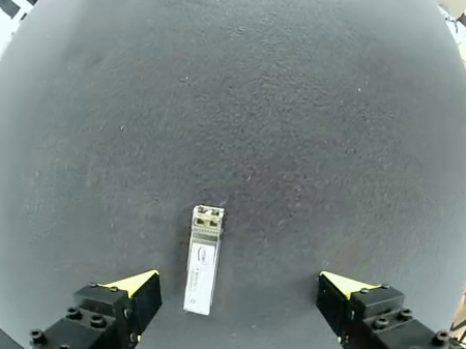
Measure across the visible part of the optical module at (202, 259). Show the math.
Real span ≈ 1.4 cm
Opposite edges: (188, 258), (218, 262)
Span in pixels = sqrt((218 - 188)^2 + (262 - 258)^2) = 30 px
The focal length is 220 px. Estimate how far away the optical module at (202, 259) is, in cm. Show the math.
Depth = focal length * real span / span in pixels = 220 * 1.4 / 30 = 10.3 cm
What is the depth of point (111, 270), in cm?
10.7
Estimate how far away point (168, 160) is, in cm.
10.8
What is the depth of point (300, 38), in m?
0.11
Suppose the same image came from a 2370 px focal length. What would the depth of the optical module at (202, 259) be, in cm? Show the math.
Depth = focal length * real span / span in pixels = 2370 * 1.4 / 30 = 110.6 cm
